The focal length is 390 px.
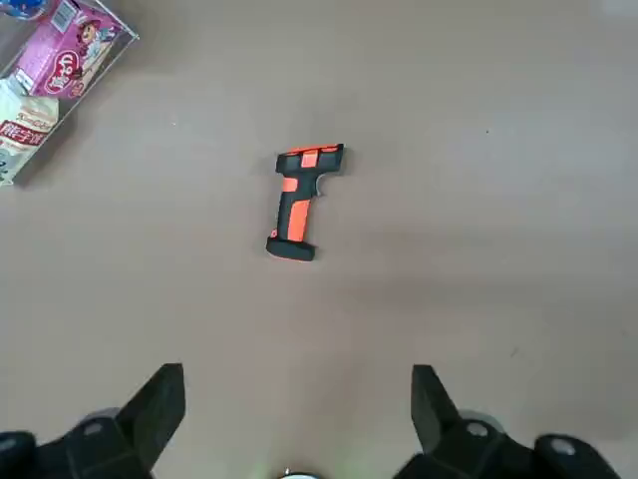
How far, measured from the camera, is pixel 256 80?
1.990 ft

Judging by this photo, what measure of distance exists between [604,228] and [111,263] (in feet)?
2.774

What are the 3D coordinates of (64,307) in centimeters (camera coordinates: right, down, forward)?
(-43.8, 10.7, 65.5)

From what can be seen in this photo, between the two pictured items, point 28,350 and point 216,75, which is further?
point 28,350

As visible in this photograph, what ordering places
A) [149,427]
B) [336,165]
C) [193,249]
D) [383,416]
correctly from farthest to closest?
[383,416] → [193,249] → [336,165] → [149,427]

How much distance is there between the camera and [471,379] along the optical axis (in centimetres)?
69.9

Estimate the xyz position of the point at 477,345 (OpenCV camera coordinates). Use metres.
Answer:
(0.280, 0.180, 0.689)

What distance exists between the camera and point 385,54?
60.6 cm

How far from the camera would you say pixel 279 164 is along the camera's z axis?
60.9 centimetres

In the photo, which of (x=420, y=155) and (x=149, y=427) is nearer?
(x=149, y=427)

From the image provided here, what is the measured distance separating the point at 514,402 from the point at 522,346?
0.358ft

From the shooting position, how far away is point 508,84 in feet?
2.031

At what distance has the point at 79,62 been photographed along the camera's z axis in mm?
523

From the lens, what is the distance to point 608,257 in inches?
26.41

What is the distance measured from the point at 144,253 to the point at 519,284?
64.7 cm

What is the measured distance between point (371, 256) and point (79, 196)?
1.611 feet

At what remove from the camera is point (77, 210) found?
0.629m

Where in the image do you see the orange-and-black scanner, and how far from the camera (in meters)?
[300, 200], 0.613 meters
